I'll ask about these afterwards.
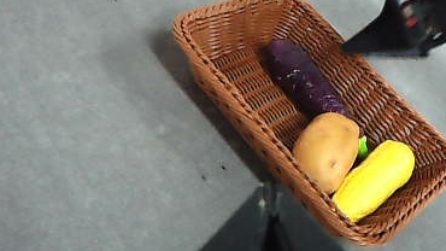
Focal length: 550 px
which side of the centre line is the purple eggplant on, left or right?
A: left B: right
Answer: B
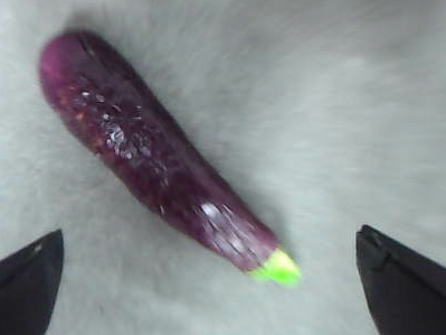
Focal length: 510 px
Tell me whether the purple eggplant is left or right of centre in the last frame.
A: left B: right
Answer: A
